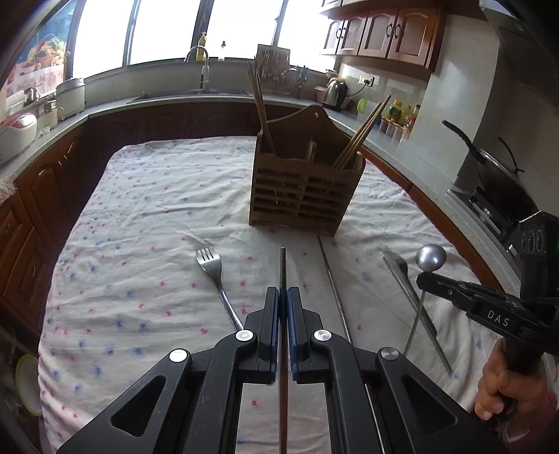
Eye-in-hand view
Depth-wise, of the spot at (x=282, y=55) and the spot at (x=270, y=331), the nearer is the spot at (x=270, y=331).
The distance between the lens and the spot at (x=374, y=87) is 1.262 metres.
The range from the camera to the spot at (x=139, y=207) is 0.311 metres.
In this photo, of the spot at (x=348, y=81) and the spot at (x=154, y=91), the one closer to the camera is the spot at (x=154, y=91).
